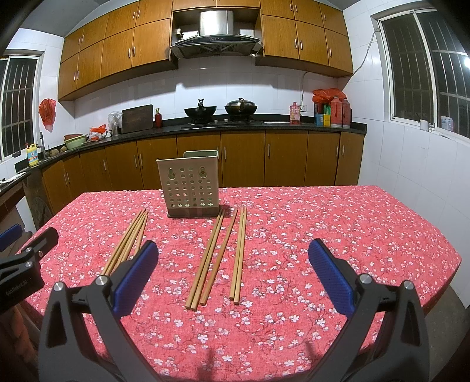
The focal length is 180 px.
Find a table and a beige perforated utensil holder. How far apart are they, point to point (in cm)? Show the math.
Table: pixel (352, 235), depth ≈ 31.8 cm
Beige perforated utensil holder: pixel (191, 188), depth ≈ 38.6 cm
Gap in the image plane ≈ 36.1 cm
Depth gap = 38.6 - 31.8 = 6.8 cm
Straight-line distance = √(gap in the image plane² + depth gap²) = √(36.1² + 6.8²) = 36.7 cm
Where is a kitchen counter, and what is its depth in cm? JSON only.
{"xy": [289, 126], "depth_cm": 145.5}
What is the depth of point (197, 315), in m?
0.188
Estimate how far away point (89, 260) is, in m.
0.249
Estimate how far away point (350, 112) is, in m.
1.614
